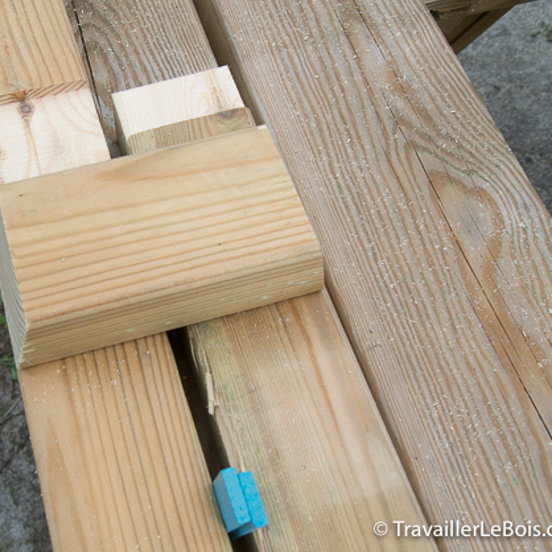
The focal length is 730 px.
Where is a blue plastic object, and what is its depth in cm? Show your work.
Position in the image: (239, 502)
Edges: (227, 468), (250, 532)
Size in the image = √((250 − 227)² + (532 − 468)²) = 68 px
True size ≈ 3.3 cm
Distance = focal length × true size / size in the image = 730 × 3.3 / 68 = 35.4 cm
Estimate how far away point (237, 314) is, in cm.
41.5
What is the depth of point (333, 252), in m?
0.435
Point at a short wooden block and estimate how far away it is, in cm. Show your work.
Position in the image: (151, 243)
Edges: (0, 280), (301, 209)
Size in the image = √((301 − 0)² + (280 − 209)²) = 309 px
True size ≈ 15.6 cm
Distance = focal length × true size / size in the image = 730 × 15.6 / 309 = 36.9 cm
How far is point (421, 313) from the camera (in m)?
0.421
